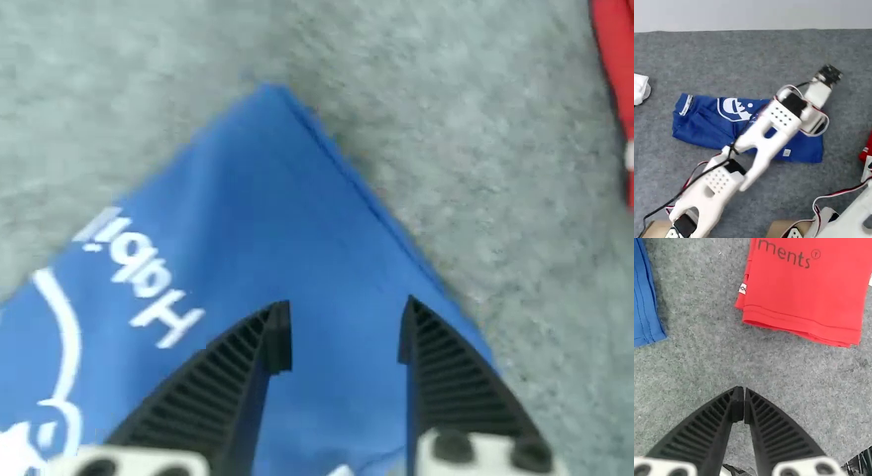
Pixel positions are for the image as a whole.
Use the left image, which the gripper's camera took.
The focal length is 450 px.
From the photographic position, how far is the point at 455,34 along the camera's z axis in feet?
0.609

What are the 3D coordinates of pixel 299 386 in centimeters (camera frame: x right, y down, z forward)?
(-0.6, 5.7, 17.2)

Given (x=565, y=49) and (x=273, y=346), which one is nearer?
(x=273, y=346)

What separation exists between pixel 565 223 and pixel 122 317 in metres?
0.182

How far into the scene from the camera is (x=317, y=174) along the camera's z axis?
17.2 cm

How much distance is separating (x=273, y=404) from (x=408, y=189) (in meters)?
0.100

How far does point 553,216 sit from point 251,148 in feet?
0.412

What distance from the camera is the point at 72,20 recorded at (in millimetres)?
186

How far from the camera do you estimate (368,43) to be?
18.5 cm

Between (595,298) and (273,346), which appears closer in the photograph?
(273,346)

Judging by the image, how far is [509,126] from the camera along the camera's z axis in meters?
0.185

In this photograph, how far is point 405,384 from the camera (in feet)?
0.561

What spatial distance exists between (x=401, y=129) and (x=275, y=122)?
52 mm

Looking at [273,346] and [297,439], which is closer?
[273,346]

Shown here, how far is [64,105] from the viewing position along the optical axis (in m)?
0.184

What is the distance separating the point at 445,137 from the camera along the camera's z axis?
18.4cm

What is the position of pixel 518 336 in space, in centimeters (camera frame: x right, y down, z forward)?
(8.3, 4.0, 18.3)
